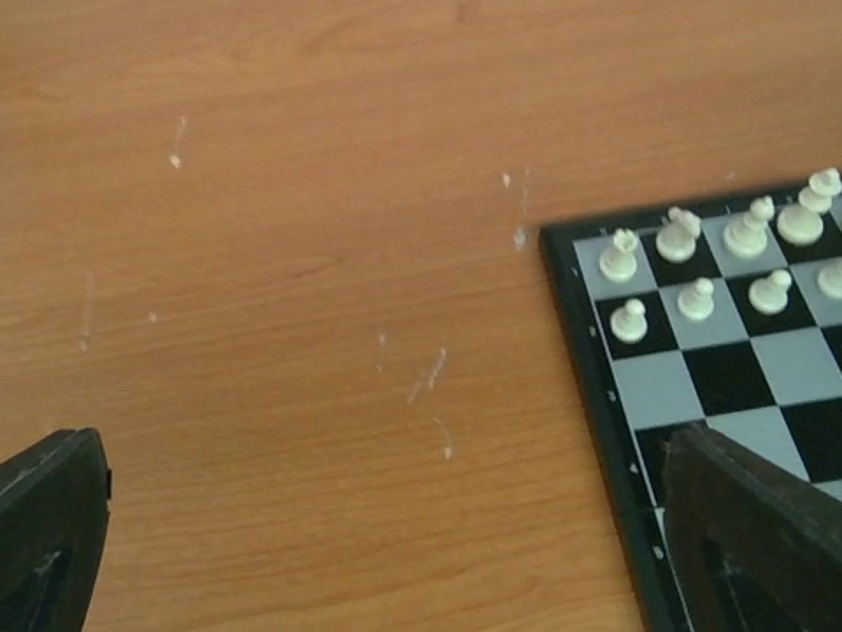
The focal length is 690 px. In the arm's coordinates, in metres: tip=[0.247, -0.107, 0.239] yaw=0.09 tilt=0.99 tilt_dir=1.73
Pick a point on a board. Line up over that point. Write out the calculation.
Board: pixel (830, 387)
Where the gripper would land: (441, 586)
Gap right in the picture ≈ 0.172 m
Gap up in the picture ≈ 0.074 m
Picture right, in the arm's axes = (cos(yaw), sin(yaw)) = (cos(0.09), sin(0.09)) = (0.996, 0.090)
Picture up, in the arm's axes = (-sin(yaw), cos(yaw)) = (-0.090, 0.996)
Move = gap right * picture right + gap up * picture up = 0.172 * (0.996, 0.090) + 0.074 * (-0.090, 0.996) = (0.165, 0.089) m
Target = tip + move = (0.247, -0.107) + (0.165, 0.089) = (0.412, -0.018) m
Length of the move = sqrt(0.165^2 + 0.089^2) = 0.187 m
Lined up to begin with (within 0.02 m)? 0.187 >= 0.02, so no
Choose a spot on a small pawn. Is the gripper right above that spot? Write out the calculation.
Small pawn: pixel (837, 278)
Where the gripper would land: (441, 586)
Gap right in the picture ≈ 0.187 m
Gap up in the picture ≈ 0.122 m
Picture right, in the arm's axes = (cos(yaw), sin(yaw)) = (cos(0.09), sin(0.09)) = (0.996, 0.090)
Picture up, in the arm's axes = (-sin(yaw), cos(yaw)) = (-0.090, 0.996)
Move = gap right * picture right + gap up * picture up = 0.187 * (0.996, 0.090) + 0.122 * (-0.090, 0.996) = (0.175, 0.138) m
Target = tip + move = (0.247, -0.107) + (0.175, 0.138) = (0.422, 0.031) m
Length of the move = sqrt(0.175^2 + 0.138^2) = 0.223 m
Lined up (within 0.02 m)? 0.223 >= 0.02, so no
